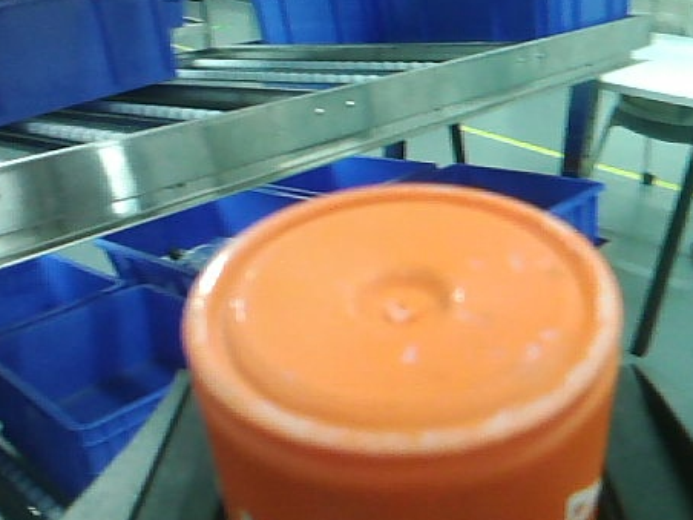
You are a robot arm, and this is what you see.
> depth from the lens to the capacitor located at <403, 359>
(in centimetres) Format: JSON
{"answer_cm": 7.4}
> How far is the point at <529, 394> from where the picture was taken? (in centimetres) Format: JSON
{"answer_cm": 7.1}
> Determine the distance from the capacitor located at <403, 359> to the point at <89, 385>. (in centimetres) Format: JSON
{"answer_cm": 174.8}
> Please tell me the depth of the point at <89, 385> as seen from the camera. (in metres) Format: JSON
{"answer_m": 1.712}
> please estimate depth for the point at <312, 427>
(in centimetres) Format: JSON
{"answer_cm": 7.1}
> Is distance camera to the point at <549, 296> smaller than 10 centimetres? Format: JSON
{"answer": true}
